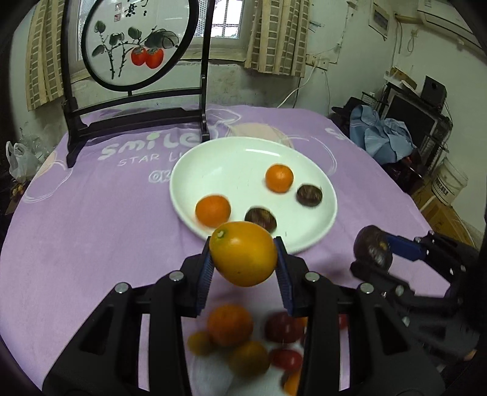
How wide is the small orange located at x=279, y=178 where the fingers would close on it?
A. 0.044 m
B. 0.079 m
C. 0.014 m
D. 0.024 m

A.

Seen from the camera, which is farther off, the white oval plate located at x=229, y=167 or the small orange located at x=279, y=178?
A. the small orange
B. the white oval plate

B.

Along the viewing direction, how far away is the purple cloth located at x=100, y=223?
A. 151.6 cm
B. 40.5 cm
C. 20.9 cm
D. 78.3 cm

C.

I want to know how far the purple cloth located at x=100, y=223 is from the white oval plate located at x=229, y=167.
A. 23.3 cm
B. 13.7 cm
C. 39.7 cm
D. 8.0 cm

A.

